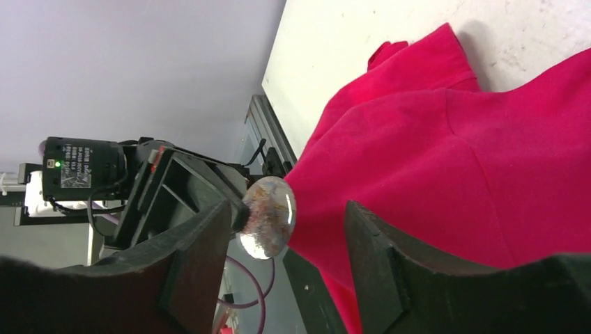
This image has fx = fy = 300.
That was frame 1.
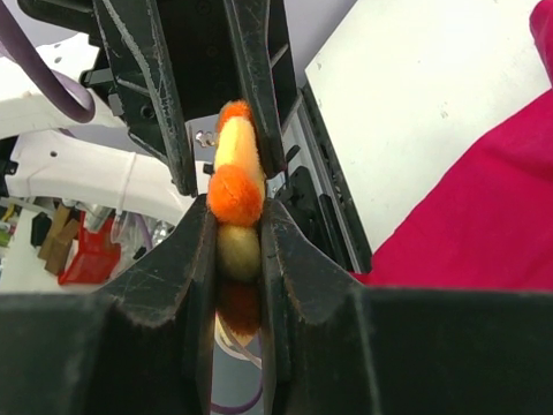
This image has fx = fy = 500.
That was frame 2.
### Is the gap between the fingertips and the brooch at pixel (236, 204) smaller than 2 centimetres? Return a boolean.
false

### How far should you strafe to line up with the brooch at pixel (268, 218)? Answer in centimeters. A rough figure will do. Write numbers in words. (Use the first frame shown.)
left: one centimetre

